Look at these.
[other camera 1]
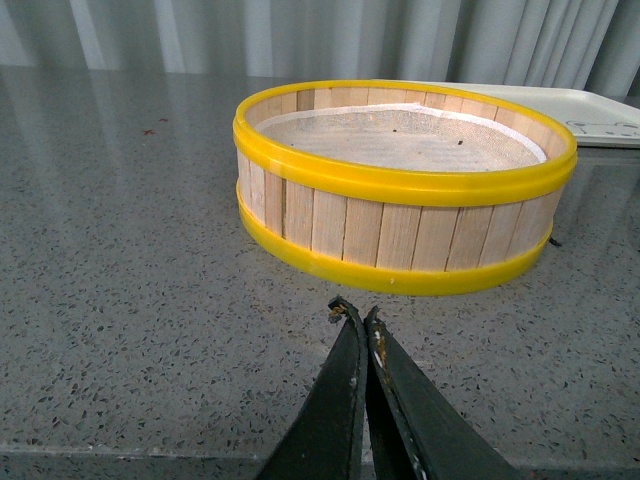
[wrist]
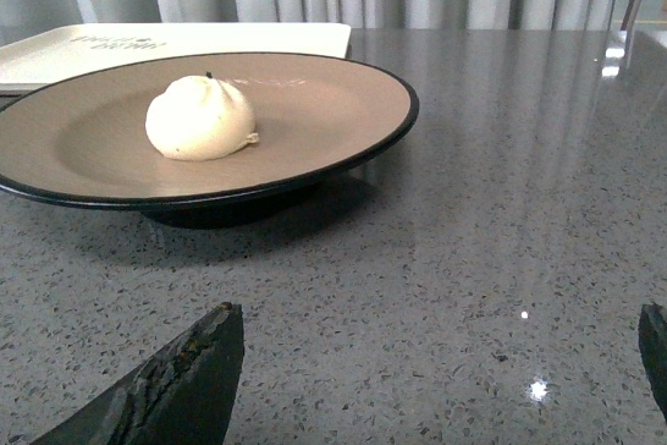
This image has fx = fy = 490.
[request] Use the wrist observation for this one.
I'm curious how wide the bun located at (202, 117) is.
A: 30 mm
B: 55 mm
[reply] B
